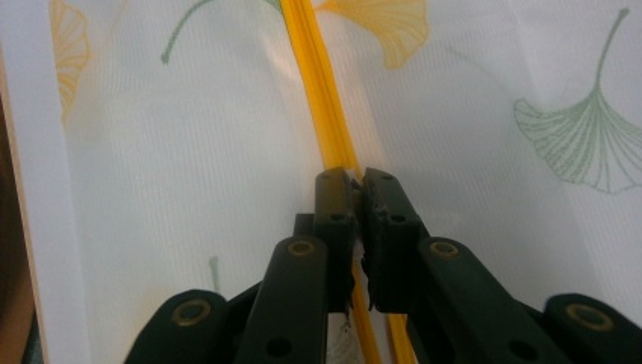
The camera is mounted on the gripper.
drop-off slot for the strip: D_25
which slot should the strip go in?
it should go in slot D_25.
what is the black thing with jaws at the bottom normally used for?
grabbing and holding things
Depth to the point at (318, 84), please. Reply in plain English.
Its depth is about 117 millimeters.
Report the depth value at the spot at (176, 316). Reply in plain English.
Around 57 millimeters.
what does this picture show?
a black gripper closed around a long yellow strip over a white surface with a yellow and green leaf print.
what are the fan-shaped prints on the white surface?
ginkgo leaves
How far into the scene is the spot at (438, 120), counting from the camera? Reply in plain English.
116 millimeters or so.
